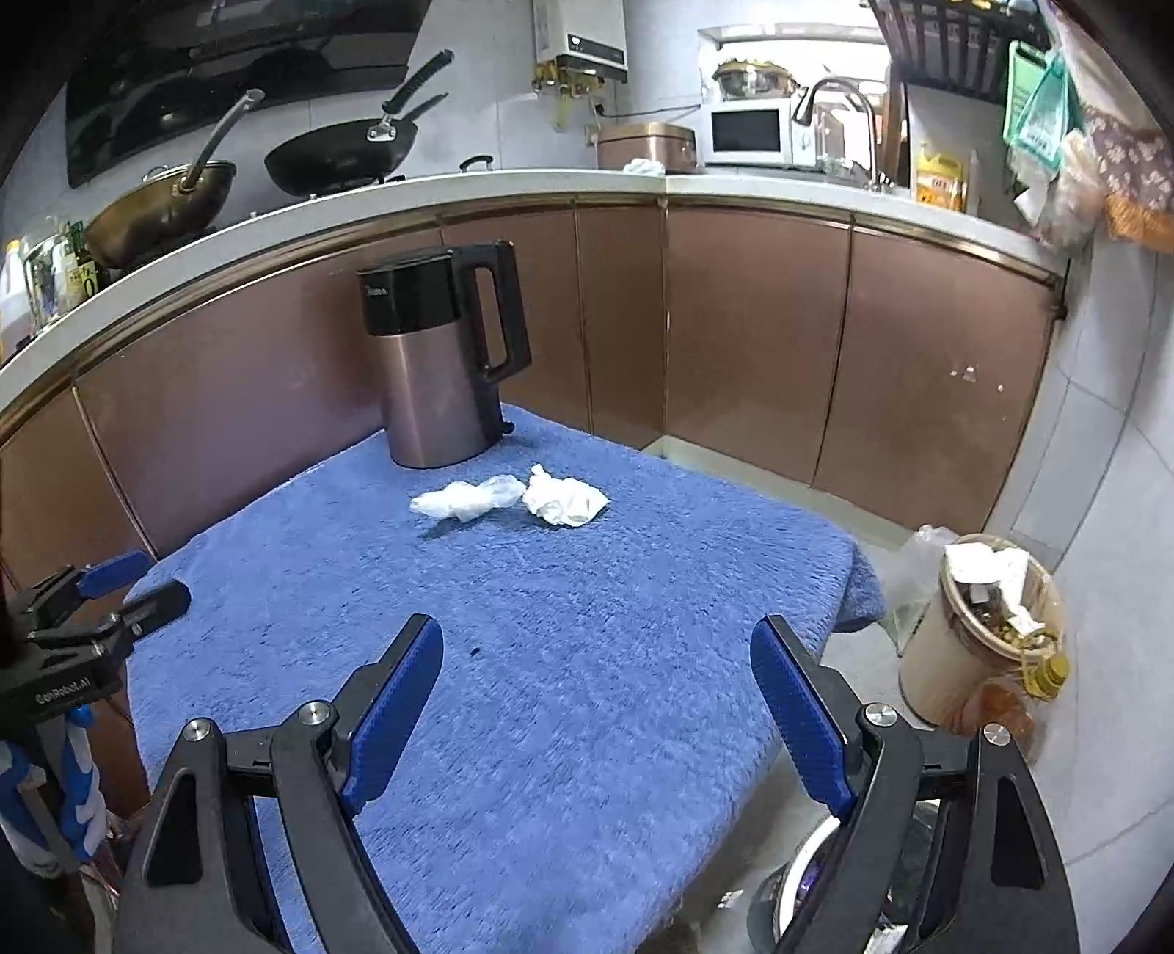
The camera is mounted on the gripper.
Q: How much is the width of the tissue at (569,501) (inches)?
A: Width-wise, the tissue at (569,501) comes in at 2.6in.
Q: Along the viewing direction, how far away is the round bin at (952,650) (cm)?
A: The estimated depth of the round bin at (952,650) from the camera is 50.8cm.
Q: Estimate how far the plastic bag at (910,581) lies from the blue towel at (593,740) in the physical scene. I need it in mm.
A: The distance of the blue towel at (593,740) from the plastic bag at (910,581) is about 765mm.
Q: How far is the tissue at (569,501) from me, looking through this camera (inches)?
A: From the lens, the tissue at (569,501) is about 15.8in away.
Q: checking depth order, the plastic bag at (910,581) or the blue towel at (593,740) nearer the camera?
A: Of the plastic bag at (910,581) and the blue towel at (593,740), nearest the camera position is the blue towel.
